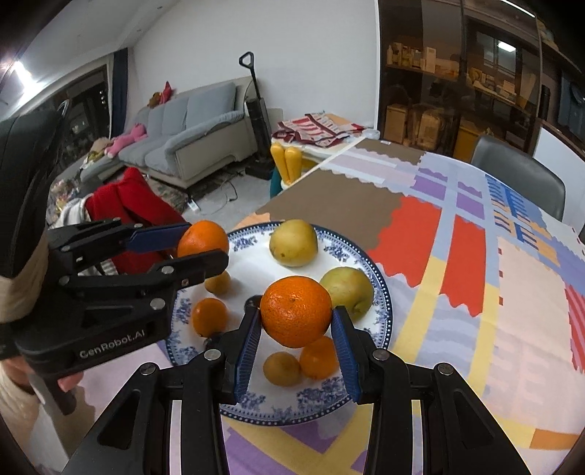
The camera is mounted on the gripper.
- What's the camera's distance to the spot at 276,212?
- 31.6 cm
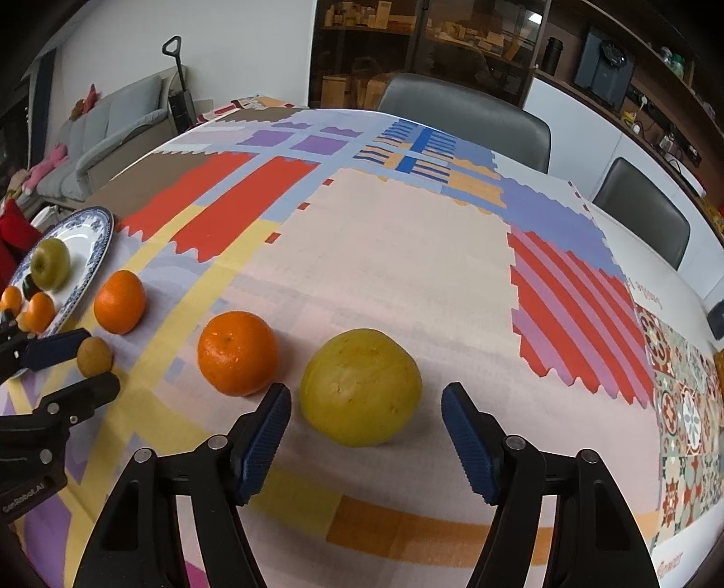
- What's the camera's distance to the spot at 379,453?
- 12.0 cm
